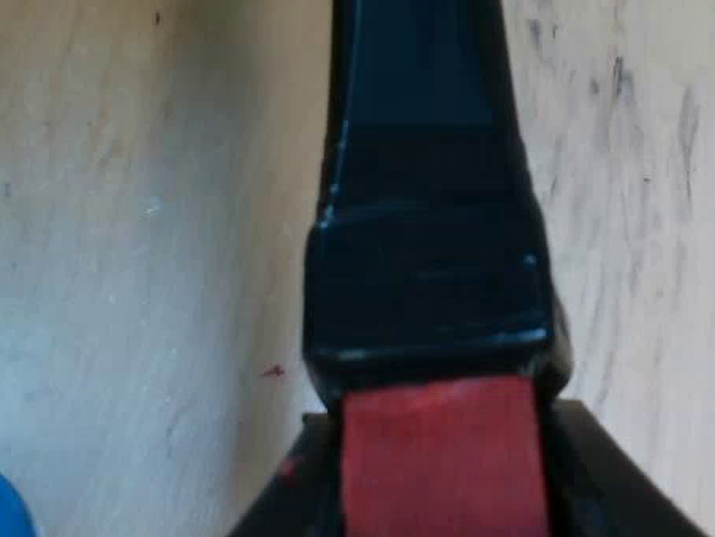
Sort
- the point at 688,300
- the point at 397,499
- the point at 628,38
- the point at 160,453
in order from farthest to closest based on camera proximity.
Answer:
the point at 628,38 > the point at 688,300 > the point at 160,453 > the point at 397,499

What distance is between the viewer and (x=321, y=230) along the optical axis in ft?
0.351

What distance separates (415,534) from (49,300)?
6.72 inches

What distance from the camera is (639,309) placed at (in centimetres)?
26.0

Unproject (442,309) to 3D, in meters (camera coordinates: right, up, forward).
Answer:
(0.009, -0.004, 0.100)

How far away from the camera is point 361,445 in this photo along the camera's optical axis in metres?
0.096

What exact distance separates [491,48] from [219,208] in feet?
0.475

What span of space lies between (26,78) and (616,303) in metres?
0.168

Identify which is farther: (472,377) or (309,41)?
(309,41)

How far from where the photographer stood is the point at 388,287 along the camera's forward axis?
0.102 metres

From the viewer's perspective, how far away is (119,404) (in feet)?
0.774

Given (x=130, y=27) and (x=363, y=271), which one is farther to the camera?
(x=130, y=27)

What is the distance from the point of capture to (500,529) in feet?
0.301

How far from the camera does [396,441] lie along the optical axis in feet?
0.314

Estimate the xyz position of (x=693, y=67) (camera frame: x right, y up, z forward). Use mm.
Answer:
(102, 61, 286)

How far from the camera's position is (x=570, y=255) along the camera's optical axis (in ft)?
0.860
